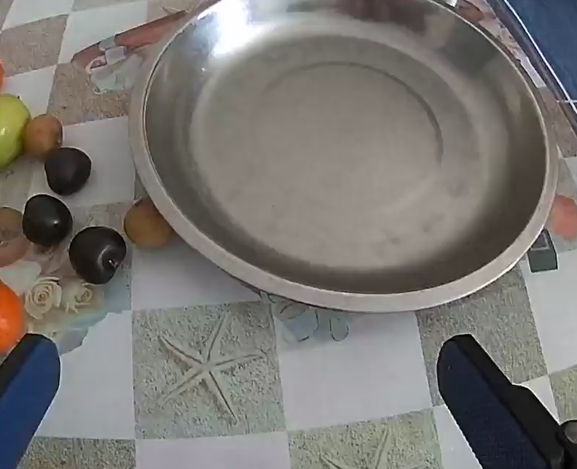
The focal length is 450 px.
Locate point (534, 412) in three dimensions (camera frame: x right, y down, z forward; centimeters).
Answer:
(4.9, 3.5, 7.4)

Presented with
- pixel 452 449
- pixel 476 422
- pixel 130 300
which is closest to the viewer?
pixel 476 422

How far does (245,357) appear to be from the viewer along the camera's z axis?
0.192m

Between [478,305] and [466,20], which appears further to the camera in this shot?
[466,20]

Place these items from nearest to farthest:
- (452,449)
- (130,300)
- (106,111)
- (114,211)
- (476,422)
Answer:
1. (476,422)
2. (452,449)
3. (130,300)
4. (114,211)
5. (106,111)

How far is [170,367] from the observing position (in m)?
0.188

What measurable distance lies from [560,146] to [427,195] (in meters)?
0.112

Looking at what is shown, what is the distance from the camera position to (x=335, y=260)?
213mm

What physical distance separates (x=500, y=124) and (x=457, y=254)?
94 mm

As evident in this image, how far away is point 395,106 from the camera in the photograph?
258 mm

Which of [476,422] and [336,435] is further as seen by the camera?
[336,435]

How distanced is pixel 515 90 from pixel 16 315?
0.296m

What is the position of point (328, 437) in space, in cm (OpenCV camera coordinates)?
(1.9, 8.6, 17.7)

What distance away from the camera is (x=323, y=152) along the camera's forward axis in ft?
0.792

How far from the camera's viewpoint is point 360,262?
0.699ft

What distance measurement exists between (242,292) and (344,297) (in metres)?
0.054

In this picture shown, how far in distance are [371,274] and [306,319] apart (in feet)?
0.122

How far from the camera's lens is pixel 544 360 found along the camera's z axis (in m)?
0.192

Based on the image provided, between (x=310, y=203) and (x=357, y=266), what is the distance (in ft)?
0.134

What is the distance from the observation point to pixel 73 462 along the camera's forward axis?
0.164 m

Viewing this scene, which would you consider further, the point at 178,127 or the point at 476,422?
the point at 178,127

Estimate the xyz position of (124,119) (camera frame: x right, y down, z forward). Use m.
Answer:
(-0.097, -0.069, 0.249)

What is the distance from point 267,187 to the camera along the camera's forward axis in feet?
0.753
